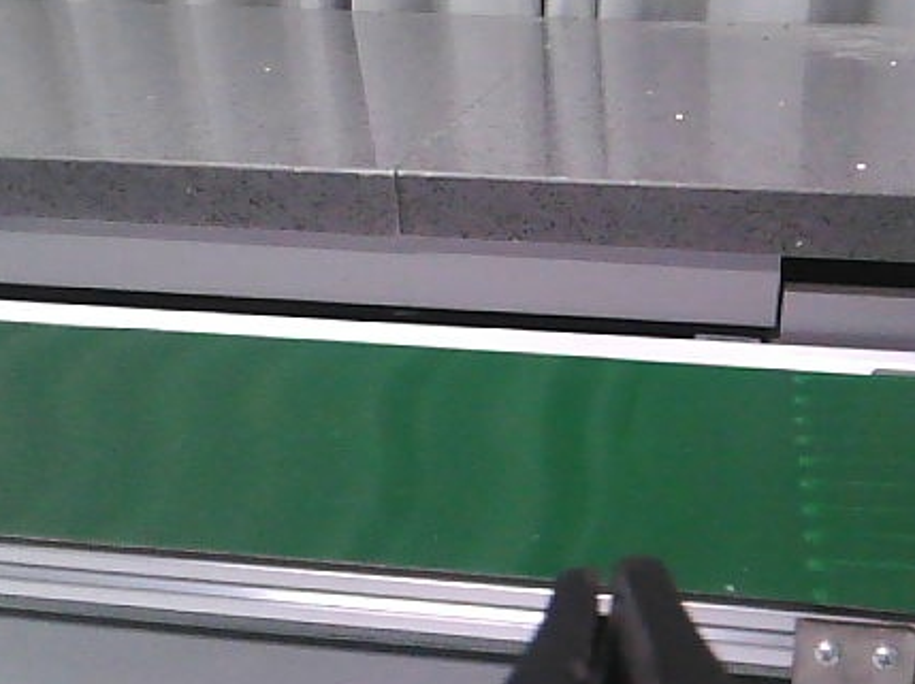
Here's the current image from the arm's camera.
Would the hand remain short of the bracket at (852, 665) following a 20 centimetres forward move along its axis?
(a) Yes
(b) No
(b) No
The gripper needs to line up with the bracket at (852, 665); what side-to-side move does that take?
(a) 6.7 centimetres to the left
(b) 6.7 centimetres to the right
(b) 6.7 centimetres to the right
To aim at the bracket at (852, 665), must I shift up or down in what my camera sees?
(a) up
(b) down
(b) down
